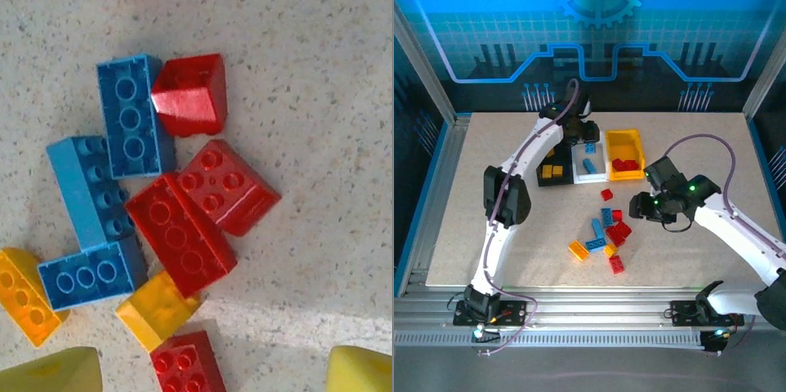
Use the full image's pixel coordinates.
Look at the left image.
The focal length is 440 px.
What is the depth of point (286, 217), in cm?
24.1
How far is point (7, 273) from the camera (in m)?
0.288
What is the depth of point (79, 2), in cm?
26.2
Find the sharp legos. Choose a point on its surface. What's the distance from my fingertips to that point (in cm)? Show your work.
Where the fingertips would meet: at (213, 368), depth ~ 9.3 cm
Sharp legos: at (172, 225), depth ~ 24.0 cm
Forward = object depth - fingertip depth = 24.0 - 9.3 = 14.7 cm
Right of the fingertips ~ -2.0 cm
Down from the fingertips ~ -2.4 cm
Total distance = sqrt(forward**2 + right**2 + down**2) = sqrt(14.7**2 + (-2.0)**2 + (-2.4)**2) = 15.0 cm
